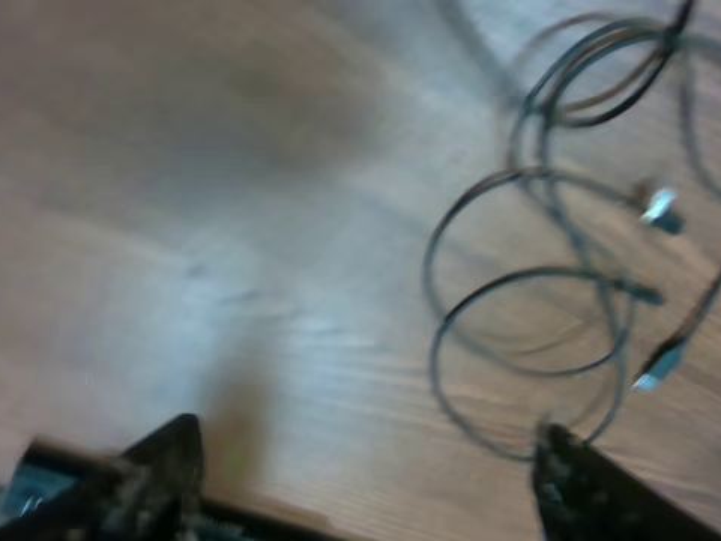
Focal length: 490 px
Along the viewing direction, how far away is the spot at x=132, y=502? 0.070 meters
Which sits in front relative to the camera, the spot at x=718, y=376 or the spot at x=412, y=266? The spot at x=412, y=266
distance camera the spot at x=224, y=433 0.374 meters
